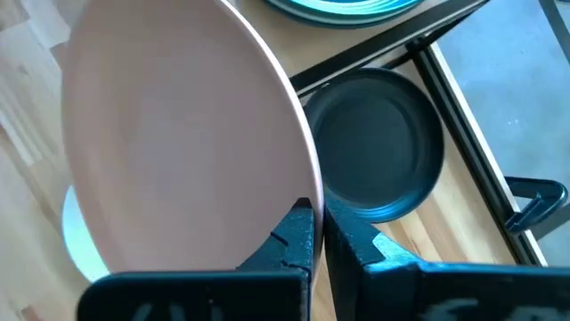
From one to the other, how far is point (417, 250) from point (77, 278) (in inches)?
17.22

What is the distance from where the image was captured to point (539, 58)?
1.376 meters

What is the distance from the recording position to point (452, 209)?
406mm

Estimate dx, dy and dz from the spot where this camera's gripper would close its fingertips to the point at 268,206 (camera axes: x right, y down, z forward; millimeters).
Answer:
(-20, 2, 20)

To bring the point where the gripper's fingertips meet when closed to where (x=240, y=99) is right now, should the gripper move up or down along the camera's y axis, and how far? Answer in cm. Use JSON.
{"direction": "up", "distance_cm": 4.5}

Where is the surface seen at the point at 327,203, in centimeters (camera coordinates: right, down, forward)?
(1.3, 1.5, 9.9)

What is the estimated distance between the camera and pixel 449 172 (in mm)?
406

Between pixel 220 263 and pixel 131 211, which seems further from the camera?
pixel 131 211

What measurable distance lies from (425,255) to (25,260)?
1.661ft

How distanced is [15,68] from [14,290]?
0.261m

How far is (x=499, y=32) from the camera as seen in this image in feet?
4.438

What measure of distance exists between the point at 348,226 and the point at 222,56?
87mm

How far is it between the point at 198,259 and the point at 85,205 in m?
0.095

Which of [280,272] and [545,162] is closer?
[280,272]

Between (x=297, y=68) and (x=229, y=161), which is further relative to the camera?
(x=297, y=68)

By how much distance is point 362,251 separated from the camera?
66mm

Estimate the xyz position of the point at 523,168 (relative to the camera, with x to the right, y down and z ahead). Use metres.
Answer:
(1.109, 0.034, 1.363)

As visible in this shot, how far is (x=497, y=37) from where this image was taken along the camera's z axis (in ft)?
4.434

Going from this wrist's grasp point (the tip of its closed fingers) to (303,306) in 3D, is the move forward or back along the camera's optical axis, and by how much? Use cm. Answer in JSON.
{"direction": "back", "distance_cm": 7.3}

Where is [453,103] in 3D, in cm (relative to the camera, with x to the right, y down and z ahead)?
(22.0, -7.7, 38.7)

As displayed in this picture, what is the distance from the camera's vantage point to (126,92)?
0.162 m

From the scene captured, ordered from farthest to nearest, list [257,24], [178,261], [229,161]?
1. [257,24]
2. [178,261]
3. [229,161]

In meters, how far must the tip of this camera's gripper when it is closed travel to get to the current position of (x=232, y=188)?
0.051

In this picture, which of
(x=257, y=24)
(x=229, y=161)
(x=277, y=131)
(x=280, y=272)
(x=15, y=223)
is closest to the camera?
(x=280, y=272)

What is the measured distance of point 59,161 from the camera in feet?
1.130

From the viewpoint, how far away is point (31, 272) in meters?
0.340

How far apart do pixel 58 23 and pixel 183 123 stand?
331 millimetres
